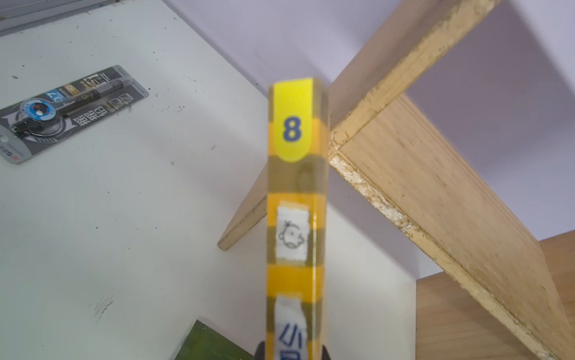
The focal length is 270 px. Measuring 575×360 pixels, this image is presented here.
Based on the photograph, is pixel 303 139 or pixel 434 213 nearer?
pixel 303 139

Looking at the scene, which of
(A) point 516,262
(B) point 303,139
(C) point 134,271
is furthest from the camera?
(A) point 516,262

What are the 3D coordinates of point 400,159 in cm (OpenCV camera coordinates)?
(11.1, -1.8, 26.5)

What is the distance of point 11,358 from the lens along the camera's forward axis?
0.670ft

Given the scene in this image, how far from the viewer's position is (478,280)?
0.24 m

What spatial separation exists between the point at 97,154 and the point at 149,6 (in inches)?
11.76

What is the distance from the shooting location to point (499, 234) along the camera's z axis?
0.33 meters

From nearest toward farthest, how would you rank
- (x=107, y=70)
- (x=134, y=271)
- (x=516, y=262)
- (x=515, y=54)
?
1. (x=134, y=271)
2. (x=516, y=262)
3. (x=107, y=70)
4. (x=515, y=54)

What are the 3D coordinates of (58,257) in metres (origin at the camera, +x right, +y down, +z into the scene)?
(-0.215, 0.069, 0.252)

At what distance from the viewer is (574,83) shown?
1.395ft

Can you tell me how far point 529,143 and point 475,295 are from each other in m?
0.39

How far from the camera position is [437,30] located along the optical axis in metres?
0.14

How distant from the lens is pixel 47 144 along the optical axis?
29.3 centimetres

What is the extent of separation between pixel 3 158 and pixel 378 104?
345mm

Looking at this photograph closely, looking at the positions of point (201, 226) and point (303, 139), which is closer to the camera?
point (303, 139)

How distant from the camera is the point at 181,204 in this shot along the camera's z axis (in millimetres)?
348

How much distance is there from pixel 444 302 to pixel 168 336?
457 mm

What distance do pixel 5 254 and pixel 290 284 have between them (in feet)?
0.99

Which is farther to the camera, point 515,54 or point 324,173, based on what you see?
point 515,54

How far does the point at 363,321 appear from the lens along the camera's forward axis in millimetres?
433

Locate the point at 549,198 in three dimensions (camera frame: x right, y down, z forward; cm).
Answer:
(52.0, 3.5, 52.9)

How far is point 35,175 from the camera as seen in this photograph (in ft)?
0.90

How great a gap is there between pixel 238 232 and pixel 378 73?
0.701 feet
